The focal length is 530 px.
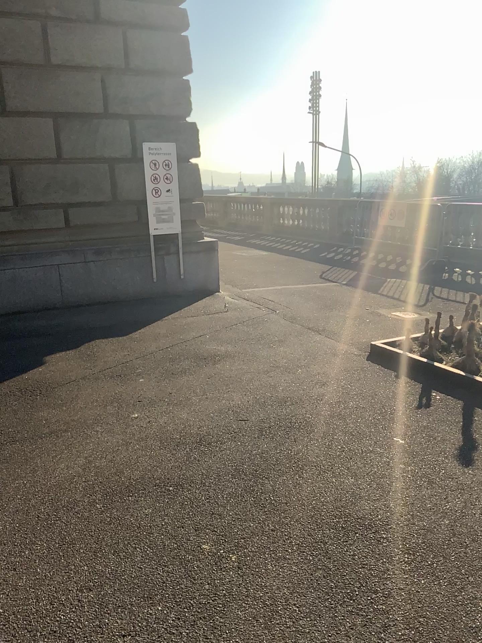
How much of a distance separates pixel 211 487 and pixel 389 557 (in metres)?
0.94

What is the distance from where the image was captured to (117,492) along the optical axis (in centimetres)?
266

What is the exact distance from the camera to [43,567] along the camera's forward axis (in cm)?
214

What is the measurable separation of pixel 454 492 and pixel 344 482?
1.75 feet

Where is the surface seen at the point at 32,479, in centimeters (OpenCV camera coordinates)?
(-109, 87, 280)

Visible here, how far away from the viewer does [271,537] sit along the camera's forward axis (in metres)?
2.31

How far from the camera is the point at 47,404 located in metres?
3.72

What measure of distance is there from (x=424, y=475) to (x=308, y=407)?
1.05 metres

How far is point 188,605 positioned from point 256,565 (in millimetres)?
325

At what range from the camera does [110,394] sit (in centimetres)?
389

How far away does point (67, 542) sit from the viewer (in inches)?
90.1

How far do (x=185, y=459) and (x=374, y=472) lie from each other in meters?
1.03

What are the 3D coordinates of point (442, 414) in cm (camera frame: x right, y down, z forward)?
(135, 67, 356)

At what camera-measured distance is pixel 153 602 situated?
6.39 ft

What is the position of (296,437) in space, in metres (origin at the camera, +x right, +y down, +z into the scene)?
(0.34, 0.74, 3.24)

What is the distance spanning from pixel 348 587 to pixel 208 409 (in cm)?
181

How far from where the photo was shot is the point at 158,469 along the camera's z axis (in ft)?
9.45

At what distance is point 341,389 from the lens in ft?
13.3
